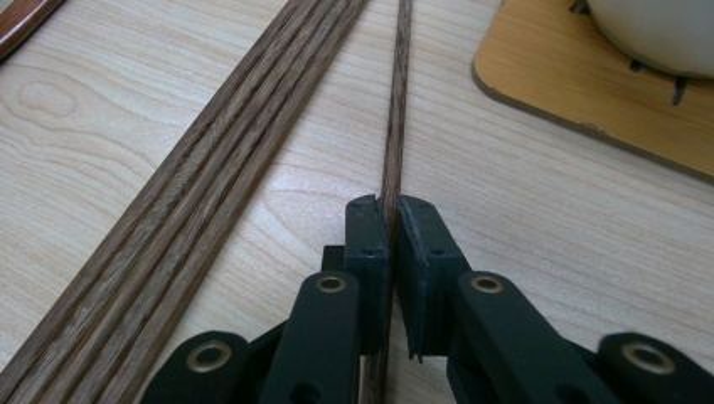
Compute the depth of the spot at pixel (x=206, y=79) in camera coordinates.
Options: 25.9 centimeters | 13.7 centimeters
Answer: 13.7 centimeters
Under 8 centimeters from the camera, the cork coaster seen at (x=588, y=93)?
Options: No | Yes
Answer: No
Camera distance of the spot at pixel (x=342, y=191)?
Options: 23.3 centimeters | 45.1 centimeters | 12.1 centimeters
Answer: 12.1 centimeters
